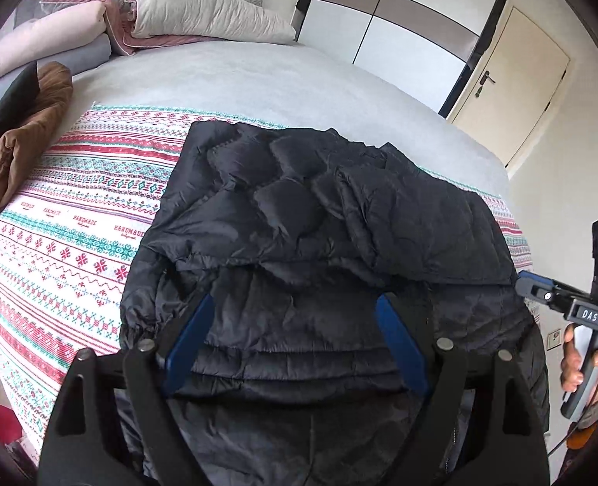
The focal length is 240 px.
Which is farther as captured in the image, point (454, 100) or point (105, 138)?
point (454, 100)

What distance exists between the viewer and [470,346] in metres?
0.201

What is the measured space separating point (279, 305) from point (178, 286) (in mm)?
79

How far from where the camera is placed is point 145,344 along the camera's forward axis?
0.219 ft

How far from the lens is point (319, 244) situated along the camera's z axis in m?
0.209

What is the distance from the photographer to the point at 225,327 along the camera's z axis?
15.8 centimetres

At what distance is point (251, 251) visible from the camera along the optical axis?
18.3cm

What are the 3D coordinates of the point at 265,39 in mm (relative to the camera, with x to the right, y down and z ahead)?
(-183, -1121, 954)

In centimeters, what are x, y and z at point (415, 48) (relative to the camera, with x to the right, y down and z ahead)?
(96.3, -157.6, 128.3)

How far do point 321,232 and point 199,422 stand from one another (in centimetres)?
18.5

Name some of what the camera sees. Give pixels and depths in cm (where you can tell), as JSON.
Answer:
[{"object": "grey bed sheet", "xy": [265, 86]}, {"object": "patterned blanket", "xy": [70, 222]}, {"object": "black quilted puffer jacket", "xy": [323, 237], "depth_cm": 21.4}]

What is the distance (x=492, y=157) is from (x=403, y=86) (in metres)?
1.067

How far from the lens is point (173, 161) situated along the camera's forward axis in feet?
0.897

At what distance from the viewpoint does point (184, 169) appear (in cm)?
21.7

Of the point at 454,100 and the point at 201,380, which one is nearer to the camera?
the point at 201,380

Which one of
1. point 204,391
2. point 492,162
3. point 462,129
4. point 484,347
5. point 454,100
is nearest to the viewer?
point 204,391

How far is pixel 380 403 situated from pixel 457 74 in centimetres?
218.3

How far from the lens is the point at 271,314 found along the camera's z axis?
0.559 ft
